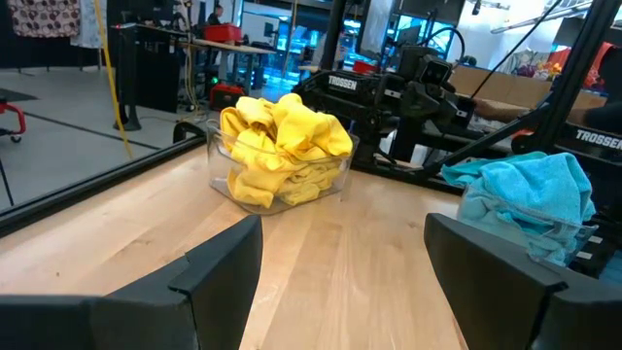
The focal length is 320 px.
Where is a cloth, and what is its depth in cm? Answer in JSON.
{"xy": [288, 144], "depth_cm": 46.9}
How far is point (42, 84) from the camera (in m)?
4.359
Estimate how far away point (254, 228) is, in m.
0.097
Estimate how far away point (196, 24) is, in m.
4.382
